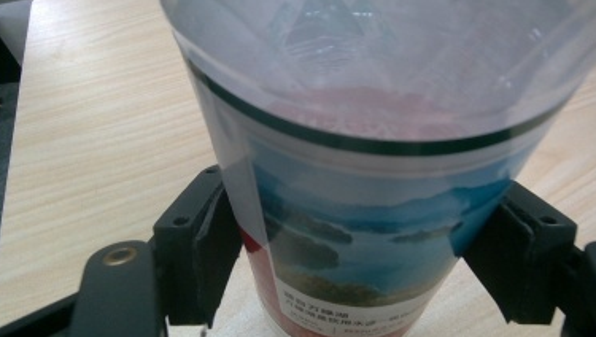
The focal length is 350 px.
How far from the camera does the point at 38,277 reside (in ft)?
0.532

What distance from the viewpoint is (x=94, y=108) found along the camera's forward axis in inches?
9.07

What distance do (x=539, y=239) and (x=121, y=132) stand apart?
0.722 ft

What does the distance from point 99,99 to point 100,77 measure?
2.6cm

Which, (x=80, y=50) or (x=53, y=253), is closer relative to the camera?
(x=53, y=253)

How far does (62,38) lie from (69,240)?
0.195 meters

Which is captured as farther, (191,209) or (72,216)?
(72,216)

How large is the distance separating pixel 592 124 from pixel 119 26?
35.7 centimetres

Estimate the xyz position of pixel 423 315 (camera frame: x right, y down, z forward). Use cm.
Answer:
(5.4, 6.3, 14.5)

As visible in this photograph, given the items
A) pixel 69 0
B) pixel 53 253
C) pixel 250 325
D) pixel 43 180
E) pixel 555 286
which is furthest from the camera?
pixel 69 0

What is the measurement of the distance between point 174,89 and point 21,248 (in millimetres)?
125

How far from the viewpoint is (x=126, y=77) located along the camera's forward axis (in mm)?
250

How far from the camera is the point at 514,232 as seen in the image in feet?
0.239

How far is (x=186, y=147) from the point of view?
0.207 meters

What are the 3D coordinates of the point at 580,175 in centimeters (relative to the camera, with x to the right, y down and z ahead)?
(15.6, 0.4, 18.3)

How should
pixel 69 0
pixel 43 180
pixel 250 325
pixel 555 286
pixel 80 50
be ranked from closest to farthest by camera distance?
pixel 555 286, pixel 250 325, pixel 43 180, pixel 80 50, pixel 69 0

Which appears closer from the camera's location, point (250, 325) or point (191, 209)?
point (191, 209)

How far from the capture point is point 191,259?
0.070 meters

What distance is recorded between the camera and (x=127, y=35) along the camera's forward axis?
0.929ft

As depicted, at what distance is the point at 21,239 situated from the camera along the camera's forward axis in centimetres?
17.4

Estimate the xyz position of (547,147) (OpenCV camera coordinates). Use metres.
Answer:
(0.147, -0.013, 0.195)

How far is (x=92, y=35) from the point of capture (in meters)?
0.285

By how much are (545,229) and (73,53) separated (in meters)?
0.320
